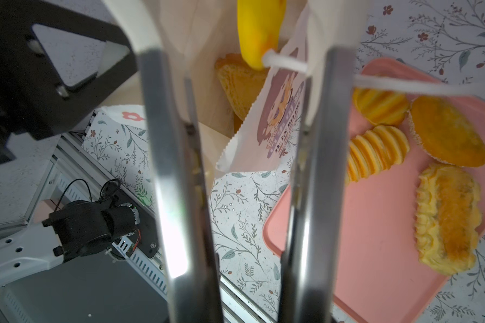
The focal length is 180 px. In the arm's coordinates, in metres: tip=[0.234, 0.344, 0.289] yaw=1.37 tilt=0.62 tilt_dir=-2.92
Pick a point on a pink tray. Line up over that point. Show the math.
Pink tray: pixel (387, 287)
Going straight down, the gripper lands at: (287, 200)
Gap right in the picture ≈ 0.162 m
Gap up in the picture ≈ -0.131 m
Picture right, in the arm's axes = (cos(yaw), sin(yaw)) = (cos(1.37), sin(1.37)) = (0.199, 0.980)
Picture up, in the arm's axes = (-sin(yaw), cos(yaw)) = (-0.980, 0.199)
Move = gap right · picture right + gap up · picture up = 0.162 · (0.199, 0.980) + (-0.131) · (-0.980, 0.199) = (0.161, 0.133) m
Goal = tip + move = (0.234, 0.344) + (0.161, 0.133) = (0.395, 0.477) m
Distance to move = √(0.161² + 0.133²) = 0.209 m
Lined up already (within 0.02 m)? 0.209 ≥ 0.02, so no
